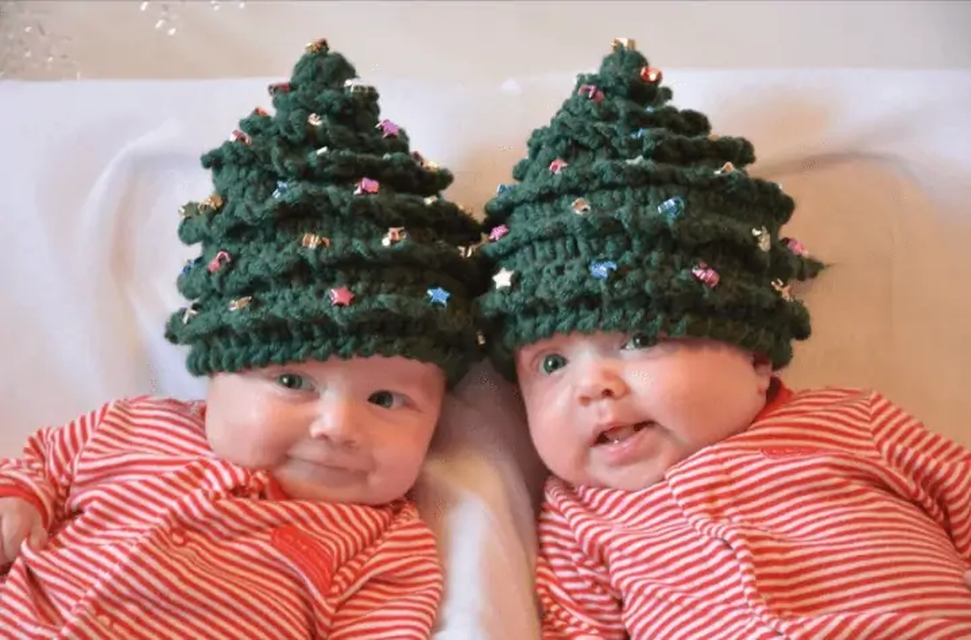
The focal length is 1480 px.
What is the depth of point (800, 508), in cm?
72.6
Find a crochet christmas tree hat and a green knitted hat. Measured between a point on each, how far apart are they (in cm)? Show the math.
Crochet christmas tree hat: at (325, 237), depth ≈ 73.7 cm
Green knitted hat: at (639, 228), depth ≈ 72.9 cm
Difference across the image ≈ 15.5 cm
Depth difference = 73.7 - 72.9 = 0.8 cm
Total distance = √(difference across the image² + depth difference²) = √(15.5² + 0.8²) = 15.5 cm
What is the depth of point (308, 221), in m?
0.74
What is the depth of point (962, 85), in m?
0.88
